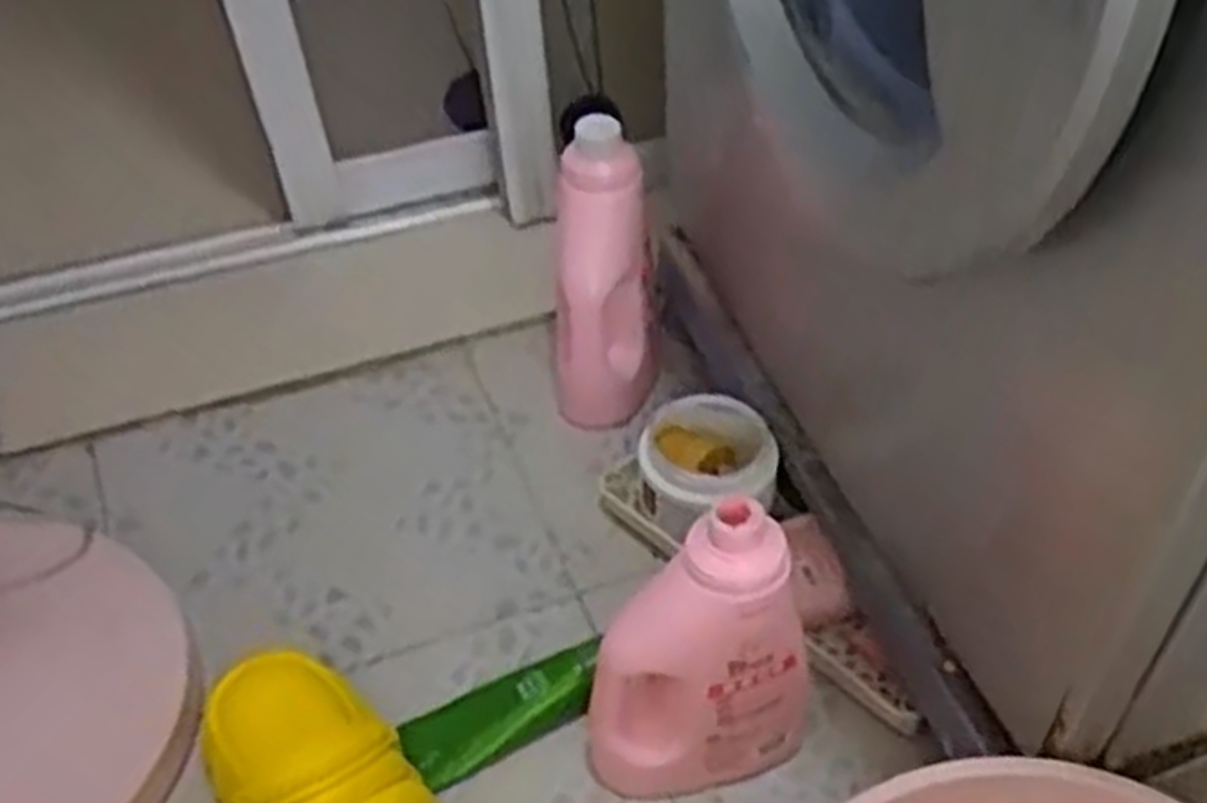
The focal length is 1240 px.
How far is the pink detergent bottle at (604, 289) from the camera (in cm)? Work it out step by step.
Endpoints: (606, 113), (604, 428)
True size ≈ 24.0 cm
Size in pixels = √((606 − 604)² + (428 − 113)²) = 315 px
Depth = focal length × true size / size in pixels = 1240 × 24.0 / 315 = 94.5 cm
